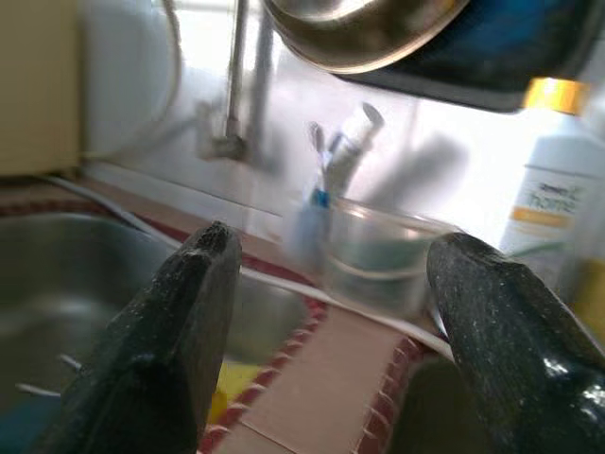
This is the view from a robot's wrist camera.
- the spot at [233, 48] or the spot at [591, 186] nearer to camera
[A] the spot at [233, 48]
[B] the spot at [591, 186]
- [B]
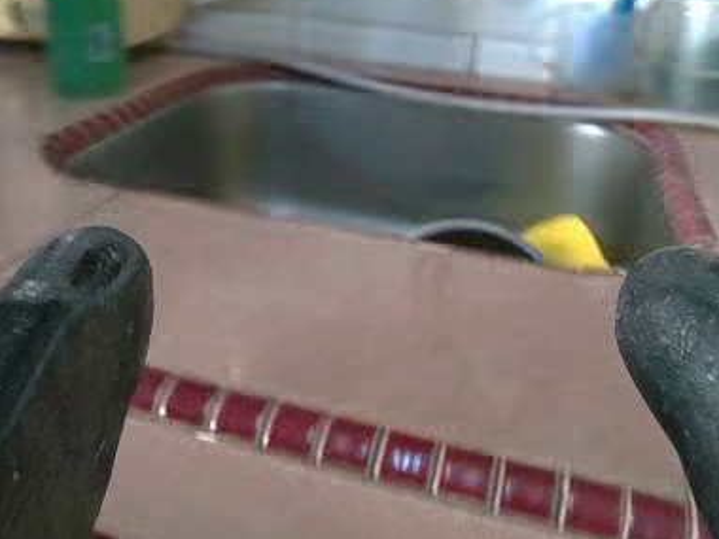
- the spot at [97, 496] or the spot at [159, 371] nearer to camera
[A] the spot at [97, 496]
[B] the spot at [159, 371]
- [A]
